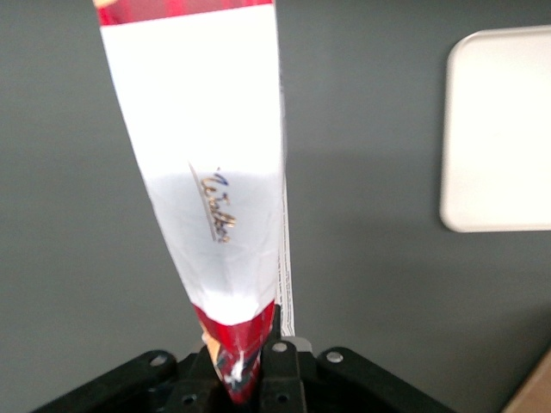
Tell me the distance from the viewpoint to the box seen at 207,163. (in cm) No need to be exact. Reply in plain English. From the viewpoint of this photo, the box seen at 207,163 is 8 centimeters away.
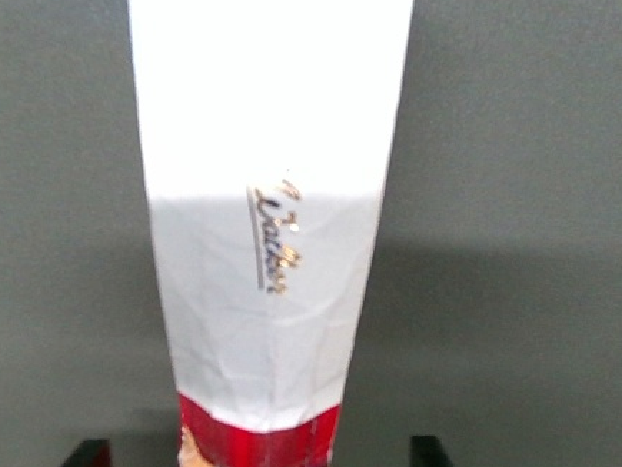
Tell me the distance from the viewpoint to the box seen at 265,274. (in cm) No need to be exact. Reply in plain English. From the viewpoint of this photo, the box seen at 265,274 is 8 centimeters away.
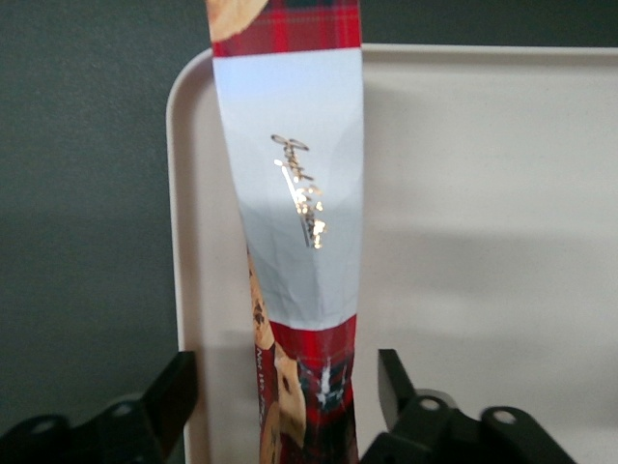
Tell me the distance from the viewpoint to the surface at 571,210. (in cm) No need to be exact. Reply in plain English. From the viewpoint of this photo, the surface at 571,210 is 20 centimeters away.
